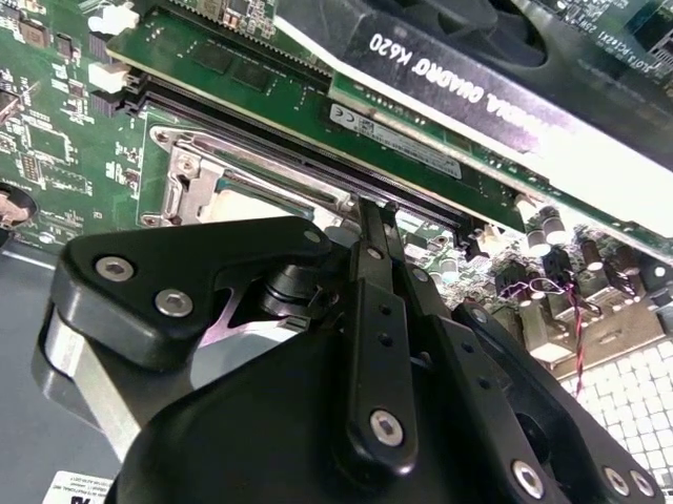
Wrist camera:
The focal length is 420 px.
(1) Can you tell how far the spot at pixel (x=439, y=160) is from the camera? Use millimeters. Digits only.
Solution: 137
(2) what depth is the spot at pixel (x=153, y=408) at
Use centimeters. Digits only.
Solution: 6.6
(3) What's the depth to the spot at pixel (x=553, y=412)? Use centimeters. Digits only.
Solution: 9.4
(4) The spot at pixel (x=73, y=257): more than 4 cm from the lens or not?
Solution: yes
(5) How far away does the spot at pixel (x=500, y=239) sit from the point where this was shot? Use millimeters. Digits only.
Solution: 161
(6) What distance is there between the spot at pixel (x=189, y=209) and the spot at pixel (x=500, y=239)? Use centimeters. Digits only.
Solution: 13.1
